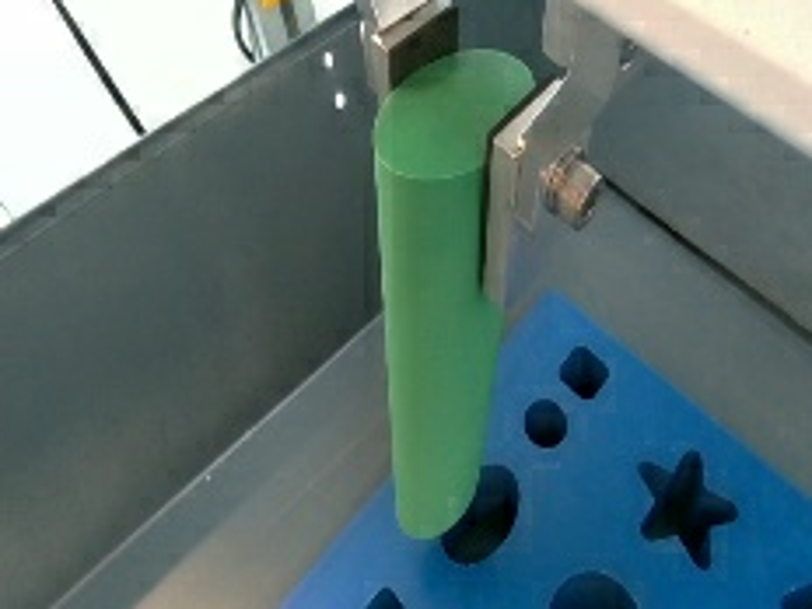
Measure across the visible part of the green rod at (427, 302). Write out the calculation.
Actual size ~ 14.7 cm
Endpoints: (398, 517), (461, 53)
Size in the image = sqrt((461 - 398)**2 + (517 - 53)**2) = 468 px
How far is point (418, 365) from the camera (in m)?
0.160
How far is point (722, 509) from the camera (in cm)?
26.1
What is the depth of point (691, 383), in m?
0.348
